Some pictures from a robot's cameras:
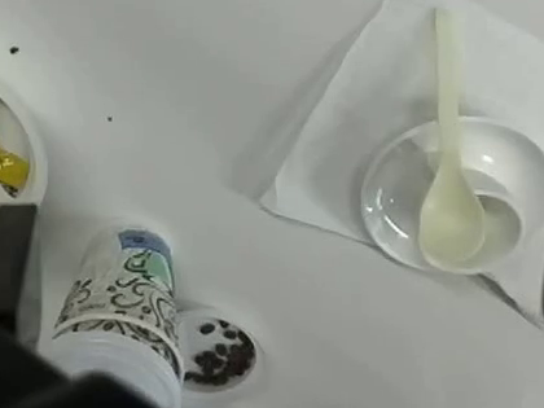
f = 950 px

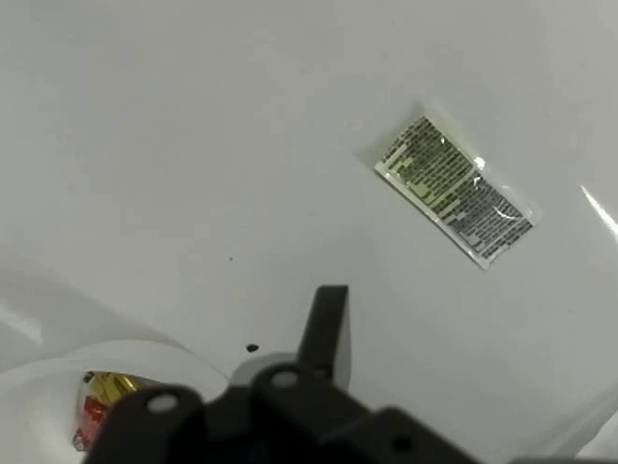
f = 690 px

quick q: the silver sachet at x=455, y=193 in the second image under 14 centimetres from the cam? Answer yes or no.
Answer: no
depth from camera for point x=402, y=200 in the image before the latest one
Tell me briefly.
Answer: About 63.0 centimetres.
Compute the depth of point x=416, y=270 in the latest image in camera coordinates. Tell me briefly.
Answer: Roughly 33.6 centimetres from the viewpoint.
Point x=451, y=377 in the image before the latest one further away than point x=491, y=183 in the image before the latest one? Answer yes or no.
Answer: yes
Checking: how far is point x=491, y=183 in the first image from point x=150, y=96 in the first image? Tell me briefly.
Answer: Just about 21.9 centimetres.
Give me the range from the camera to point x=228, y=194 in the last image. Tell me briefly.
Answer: Close to 32.6 centimetres.
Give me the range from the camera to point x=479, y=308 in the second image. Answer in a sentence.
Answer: The camera is 34.4 centimetres from point x=479, y=308 in the second image.
